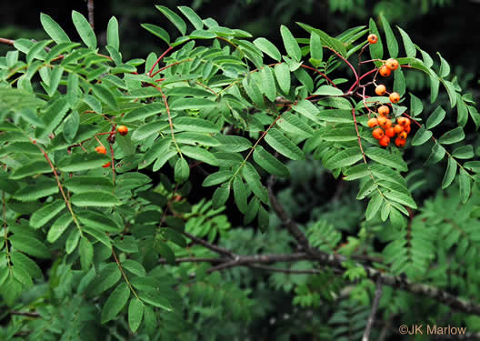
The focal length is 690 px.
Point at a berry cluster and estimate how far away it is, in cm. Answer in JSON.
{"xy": [387, 124], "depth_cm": 59.4}
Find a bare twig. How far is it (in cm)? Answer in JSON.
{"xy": [210, 245], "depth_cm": 89.1}
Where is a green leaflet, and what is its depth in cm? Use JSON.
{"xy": [82, 162], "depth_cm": 56.2}
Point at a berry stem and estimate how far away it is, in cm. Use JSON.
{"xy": [361, 78], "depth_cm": 61.0}
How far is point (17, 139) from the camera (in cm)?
55.4
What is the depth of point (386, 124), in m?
0.594
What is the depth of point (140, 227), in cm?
67.9
